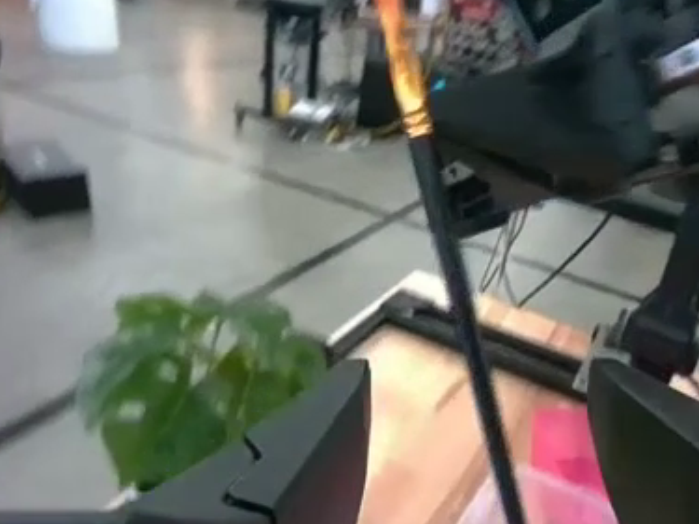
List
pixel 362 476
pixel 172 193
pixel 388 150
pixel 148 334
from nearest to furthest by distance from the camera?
pixel 362 476
pixel 148 334
pixel 172 193
pixel 388 150

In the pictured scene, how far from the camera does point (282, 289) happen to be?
2.751m

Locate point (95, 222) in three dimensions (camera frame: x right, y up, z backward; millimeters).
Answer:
(-1249, 193, -3198)

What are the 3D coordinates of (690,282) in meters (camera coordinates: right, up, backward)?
(0.377, -0.022, -0.623)

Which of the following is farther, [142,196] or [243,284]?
[142,196]

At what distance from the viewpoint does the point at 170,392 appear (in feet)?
1.412

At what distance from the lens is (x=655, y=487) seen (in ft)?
0.250

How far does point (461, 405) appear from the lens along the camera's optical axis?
740 mm

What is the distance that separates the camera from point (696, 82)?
0.195 metres

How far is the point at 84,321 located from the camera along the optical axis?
2.438 metres

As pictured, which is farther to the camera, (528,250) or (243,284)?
(528,250)

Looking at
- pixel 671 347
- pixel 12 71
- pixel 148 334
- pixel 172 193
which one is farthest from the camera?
pixel 12 71

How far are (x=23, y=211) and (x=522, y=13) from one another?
342.3 centimetres

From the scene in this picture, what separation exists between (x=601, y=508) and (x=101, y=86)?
18.836 feet

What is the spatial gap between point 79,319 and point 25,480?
0.801 m

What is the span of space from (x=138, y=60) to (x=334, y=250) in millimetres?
4085

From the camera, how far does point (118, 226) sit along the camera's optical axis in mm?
3199

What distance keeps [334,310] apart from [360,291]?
20.4 cm

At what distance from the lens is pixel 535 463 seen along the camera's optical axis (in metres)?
0.650

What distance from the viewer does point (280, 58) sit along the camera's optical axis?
5549 mm

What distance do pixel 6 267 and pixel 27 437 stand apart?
43.59 inches

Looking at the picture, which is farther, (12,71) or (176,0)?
(176,0)

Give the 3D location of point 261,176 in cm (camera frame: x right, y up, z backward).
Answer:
(-55.1, 55.4, -404.0)
